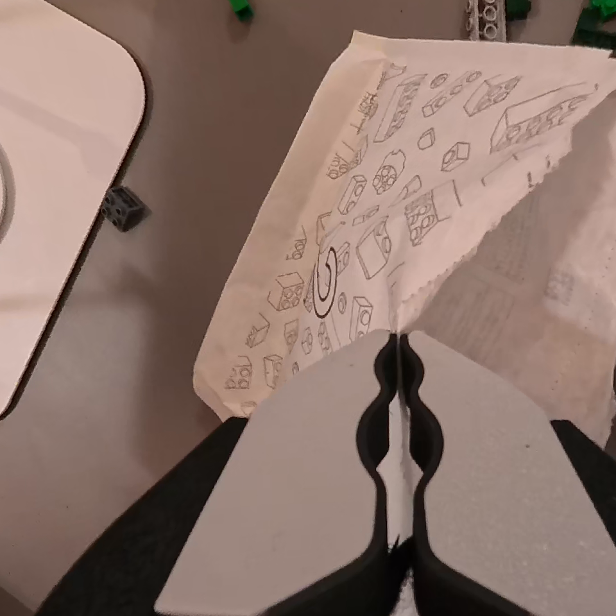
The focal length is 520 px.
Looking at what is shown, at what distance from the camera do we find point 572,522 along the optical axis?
0.218ft

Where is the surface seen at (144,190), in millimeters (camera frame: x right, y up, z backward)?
(-81, 58, -304)

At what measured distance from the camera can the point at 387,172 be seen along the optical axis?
18.1cm

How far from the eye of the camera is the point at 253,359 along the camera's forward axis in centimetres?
27.5

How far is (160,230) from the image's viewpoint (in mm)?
301

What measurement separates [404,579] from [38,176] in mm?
278

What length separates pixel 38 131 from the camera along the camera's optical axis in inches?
12.38

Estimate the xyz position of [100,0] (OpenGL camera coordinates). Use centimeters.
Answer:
(-9.9, 15.1, -31.0)

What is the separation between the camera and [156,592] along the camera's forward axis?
0.066 meters

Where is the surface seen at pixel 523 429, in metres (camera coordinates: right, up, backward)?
(0.039, -0.022, -0.086)

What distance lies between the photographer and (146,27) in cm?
30.4

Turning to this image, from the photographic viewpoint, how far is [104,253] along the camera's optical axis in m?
0.309

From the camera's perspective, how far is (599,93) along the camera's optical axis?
128 millimetres
